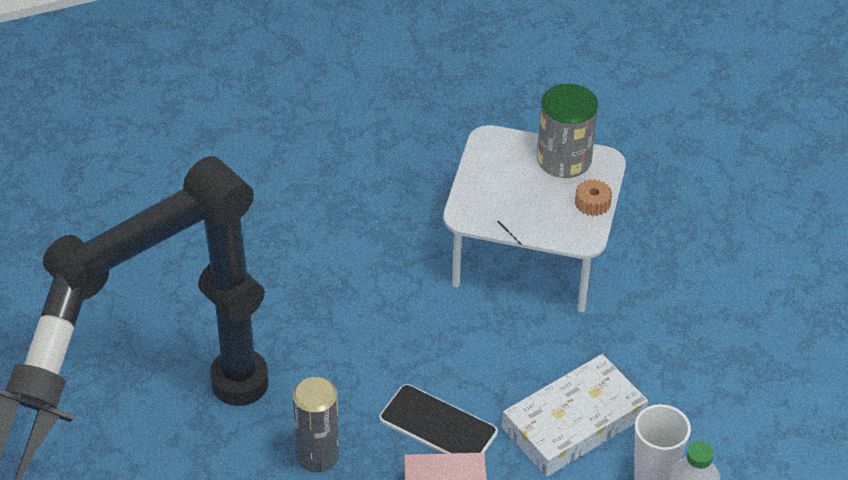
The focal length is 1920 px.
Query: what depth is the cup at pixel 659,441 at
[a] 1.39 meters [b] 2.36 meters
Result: b
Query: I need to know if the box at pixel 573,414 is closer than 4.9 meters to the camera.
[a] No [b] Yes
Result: b
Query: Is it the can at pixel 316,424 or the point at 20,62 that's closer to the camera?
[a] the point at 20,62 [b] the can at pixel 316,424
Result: b
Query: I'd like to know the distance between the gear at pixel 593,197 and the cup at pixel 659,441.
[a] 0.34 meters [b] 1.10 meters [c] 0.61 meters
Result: a
